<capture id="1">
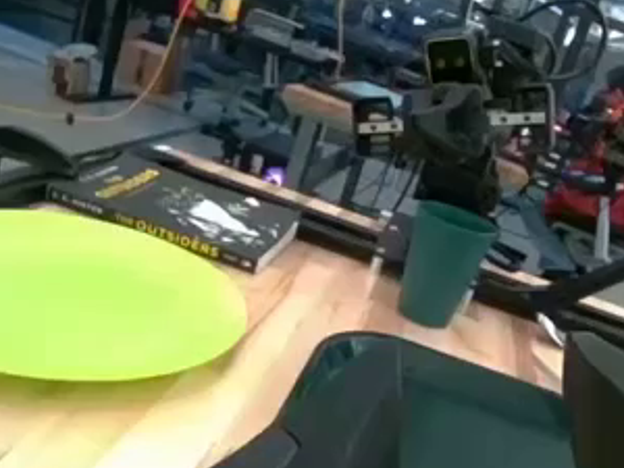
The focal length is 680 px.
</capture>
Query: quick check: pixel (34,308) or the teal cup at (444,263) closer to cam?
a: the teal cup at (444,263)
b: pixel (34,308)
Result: b
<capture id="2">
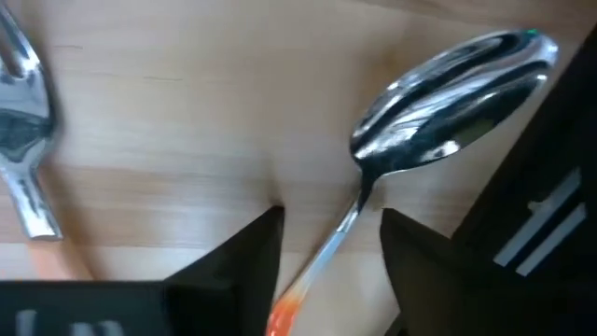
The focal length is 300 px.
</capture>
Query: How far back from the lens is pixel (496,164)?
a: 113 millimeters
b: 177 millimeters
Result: a
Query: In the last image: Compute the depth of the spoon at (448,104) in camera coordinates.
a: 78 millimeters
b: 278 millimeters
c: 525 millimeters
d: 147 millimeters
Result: a
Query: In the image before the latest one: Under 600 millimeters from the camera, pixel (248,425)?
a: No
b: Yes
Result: b
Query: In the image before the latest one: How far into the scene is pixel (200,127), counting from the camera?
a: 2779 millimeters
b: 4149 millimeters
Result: b
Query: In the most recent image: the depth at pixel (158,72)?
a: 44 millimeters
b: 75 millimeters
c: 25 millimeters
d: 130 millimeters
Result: b
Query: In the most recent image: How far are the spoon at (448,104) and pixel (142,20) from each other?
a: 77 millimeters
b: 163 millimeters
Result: a
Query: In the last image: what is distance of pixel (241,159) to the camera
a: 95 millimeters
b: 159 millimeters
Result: a
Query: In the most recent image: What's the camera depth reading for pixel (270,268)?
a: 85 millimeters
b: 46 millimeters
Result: a
